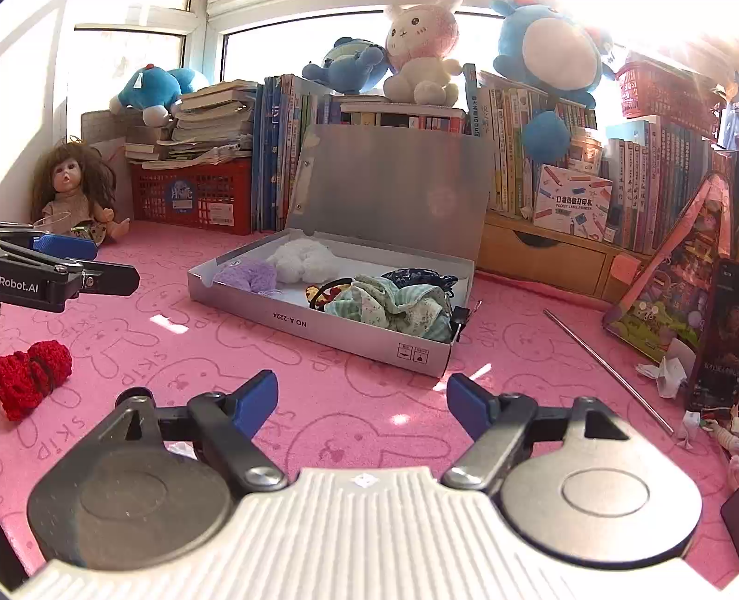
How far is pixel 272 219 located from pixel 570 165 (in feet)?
1.695

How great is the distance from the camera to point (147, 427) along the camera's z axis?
0.066 m

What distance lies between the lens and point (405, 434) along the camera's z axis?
9.21 inches

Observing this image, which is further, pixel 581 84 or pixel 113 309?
pixel 581 84

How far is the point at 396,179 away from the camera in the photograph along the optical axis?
504 mm

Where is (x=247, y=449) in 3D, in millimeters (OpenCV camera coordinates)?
(-25, 31, 64)

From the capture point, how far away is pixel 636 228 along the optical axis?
41.5 cm

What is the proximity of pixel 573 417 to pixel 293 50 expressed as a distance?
0.924 m

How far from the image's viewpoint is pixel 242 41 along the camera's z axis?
710mm

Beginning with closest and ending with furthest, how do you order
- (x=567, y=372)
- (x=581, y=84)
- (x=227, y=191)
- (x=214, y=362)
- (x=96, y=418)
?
(x=96, y=418) < (x=214, y=362) < (x=567, y=372) < (x=581, y=84) < (x=227, y=191)

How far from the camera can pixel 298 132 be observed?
54.3cm

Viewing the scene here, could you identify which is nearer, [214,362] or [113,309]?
[214,362]

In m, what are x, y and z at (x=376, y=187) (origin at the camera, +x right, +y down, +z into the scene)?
(0.011, -0.173, 0.516)

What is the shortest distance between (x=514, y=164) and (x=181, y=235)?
615 mm

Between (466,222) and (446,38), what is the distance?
0.346 m

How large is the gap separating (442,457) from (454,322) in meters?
0.130

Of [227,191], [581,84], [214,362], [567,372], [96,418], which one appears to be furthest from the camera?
[227,191]

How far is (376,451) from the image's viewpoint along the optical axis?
0.719 feet

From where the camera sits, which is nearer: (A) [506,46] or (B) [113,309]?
(B) [113,309]

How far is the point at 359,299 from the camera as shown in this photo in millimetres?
311

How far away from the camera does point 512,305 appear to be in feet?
1.423

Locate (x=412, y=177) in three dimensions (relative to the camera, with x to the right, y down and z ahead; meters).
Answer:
(0.065, -0.183, 0.495)

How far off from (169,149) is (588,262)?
31.24 inches
